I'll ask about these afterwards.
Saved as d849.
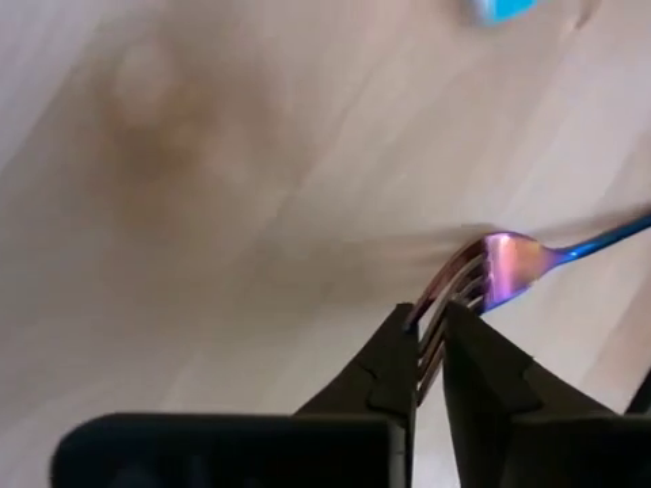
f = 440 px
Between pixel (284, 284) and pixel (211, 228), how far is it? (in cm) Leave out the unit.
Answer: 2.0
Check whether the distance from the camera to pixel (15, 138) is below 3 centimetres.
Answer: no
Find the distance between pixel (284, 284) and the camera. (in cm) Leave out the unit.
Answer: 9.8
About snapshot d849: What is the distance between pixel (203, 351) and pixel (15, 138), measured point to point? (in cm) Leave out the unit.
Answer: 5.1
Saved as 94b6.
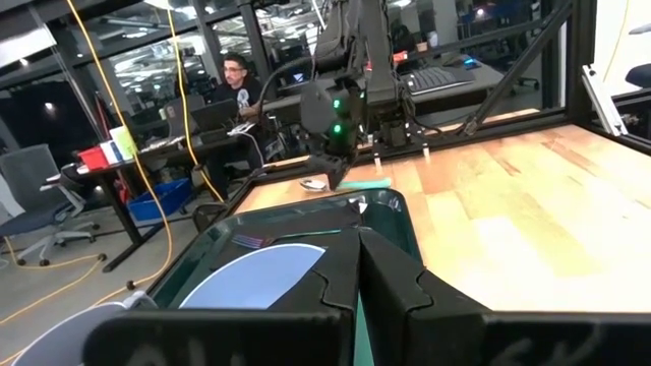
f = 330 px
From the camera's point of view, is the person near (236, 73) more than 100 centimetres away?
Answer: yes
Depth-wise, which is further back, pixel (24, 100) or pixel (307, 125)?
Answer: pixel (24, 100)
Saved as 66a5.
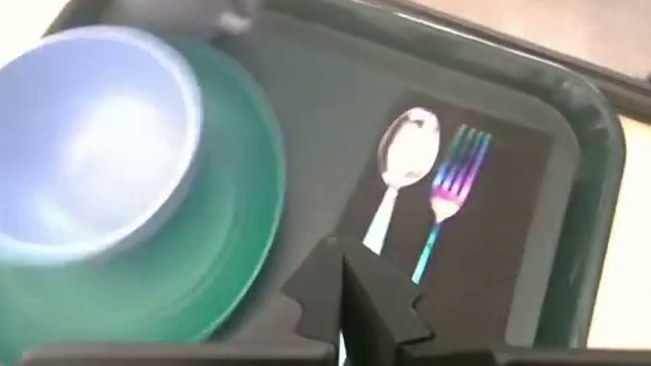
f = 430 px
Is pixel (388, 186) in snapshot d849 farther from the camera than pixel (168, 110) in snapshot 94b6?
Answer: no
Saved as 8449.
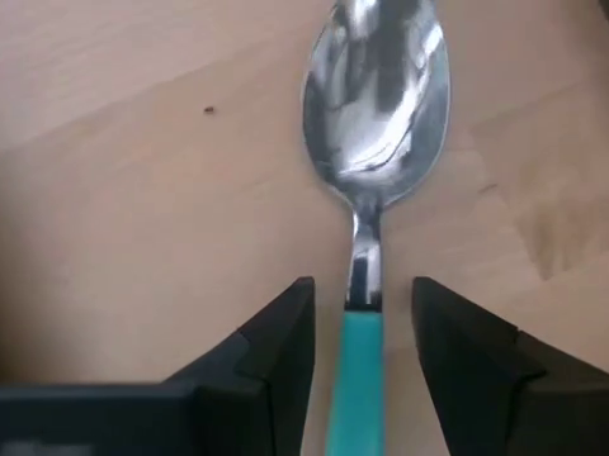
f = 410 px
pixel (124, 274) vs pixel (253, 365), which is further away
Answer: pixel (124, 274)
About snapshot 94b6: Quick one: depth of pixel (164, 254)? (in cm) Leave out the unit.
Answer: 254.4
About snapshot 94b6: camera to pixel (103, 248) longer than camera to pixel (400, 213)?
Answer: yes
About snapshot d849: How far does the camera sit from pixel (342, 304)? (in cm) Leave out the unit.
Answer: 10.5
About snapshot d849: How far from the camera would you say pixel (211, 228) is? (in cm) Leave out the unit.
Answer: 9.1
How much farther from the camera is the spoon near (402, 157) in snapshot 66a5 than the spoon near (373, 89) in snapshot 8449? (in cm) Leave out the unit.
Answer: 22.2
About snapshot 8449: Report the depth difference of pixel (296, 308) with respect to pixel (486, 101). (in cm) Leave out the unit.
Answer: -2.9
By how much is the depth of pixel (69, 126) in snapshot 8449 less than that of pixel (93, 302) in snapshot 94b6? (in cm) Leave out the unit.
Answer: 204.1
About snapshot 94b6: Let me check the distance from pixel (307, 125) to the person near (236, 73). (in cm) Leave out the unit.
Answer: 234.8
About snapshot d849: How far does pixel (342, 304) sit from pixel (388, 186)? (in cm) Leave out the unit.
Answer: 3.0
